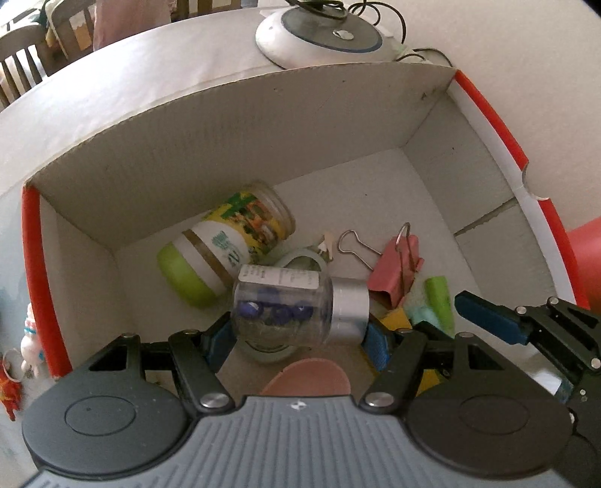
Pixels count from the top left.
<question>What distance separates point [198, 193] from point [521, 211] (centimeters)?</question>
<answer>I'd say 21.8 centimeters.</answer>
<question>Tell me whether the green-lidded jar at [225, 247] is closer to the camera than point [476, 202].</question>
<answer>Yes</answer>
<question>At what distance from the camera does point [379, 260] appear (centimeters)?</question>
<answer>About 19.6 centimeters from the camera.</answer>
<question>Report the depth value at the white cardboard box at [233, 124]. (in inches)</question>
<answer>I'd estimate 5.0 inches.</answer>
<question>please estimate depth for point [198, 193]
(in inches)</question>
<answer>I'd say 6.5 inches.</answer>
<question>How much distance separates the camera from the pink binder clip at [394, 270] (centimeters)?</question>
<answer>The depth is 18.1 centimeters.</answer>
